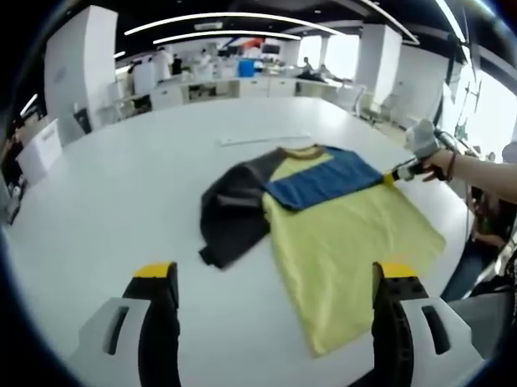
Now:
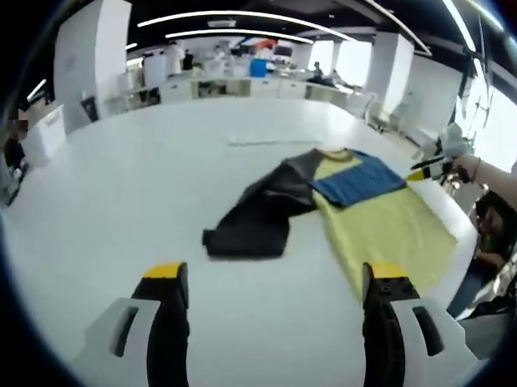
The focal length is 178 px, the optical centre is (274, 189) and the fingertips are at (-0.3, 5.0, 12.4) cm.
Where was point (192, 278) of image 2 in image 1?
[182, 279]
